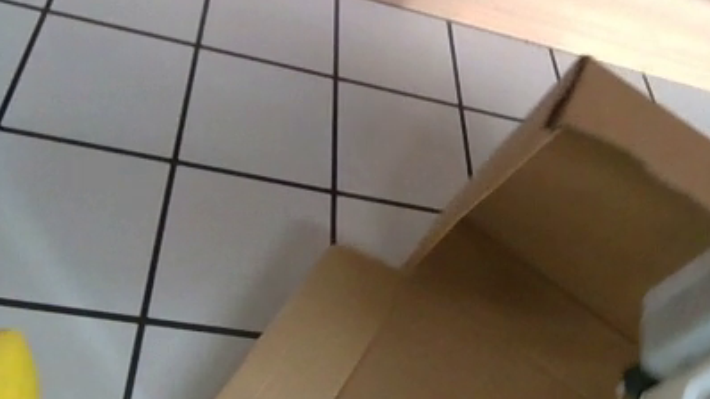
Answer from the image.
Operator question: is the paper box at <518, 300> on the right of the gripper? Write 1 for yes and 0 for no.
1

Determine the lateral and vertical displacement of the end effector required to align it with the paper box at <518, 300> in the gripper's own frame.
Right 8.8 cm, down 22.9 cm.

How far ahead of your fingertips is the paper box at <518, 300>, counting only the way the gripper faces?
27.0 cm.

